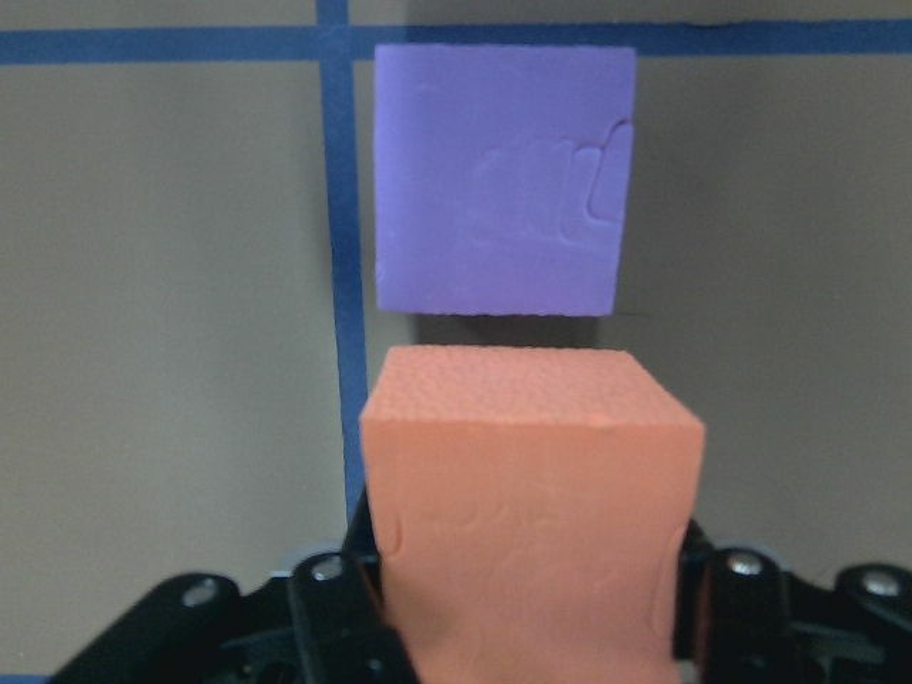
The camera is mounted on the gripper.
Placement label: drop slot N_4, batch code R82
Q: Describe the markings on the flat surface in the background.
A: Straight blue lines cross each other on it.
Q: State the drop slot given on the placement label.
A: N_4
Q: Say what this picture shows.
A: A black gripper holds an orange block near a purple block on a greyish surface.
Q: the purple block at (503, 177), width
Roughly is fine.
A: 0.06 meters
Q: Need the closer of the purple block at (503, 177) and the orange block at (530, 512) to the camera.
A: Closer: the orange block
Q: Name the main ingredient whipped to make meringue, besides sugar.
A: Egg whites
